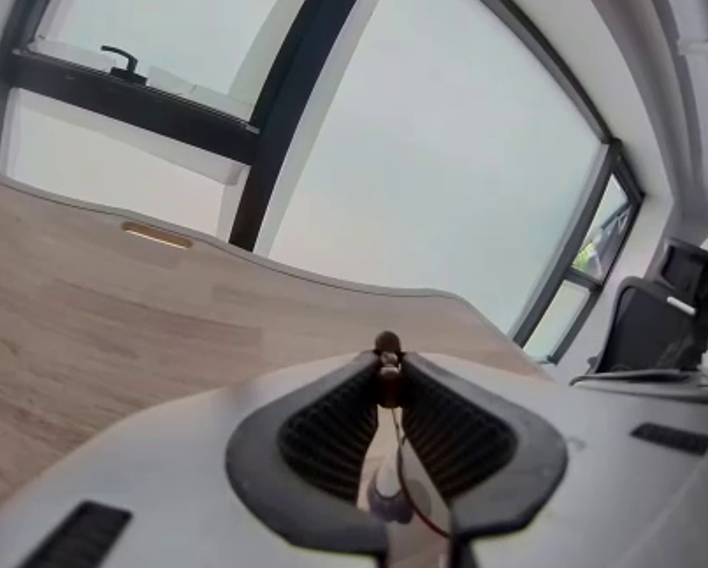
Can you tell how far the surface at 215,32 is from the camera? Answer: 484 millimetres.
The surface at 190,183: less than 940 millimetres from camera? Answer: Yep.
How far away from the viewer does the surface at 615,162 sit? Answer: 1027 millimetres.
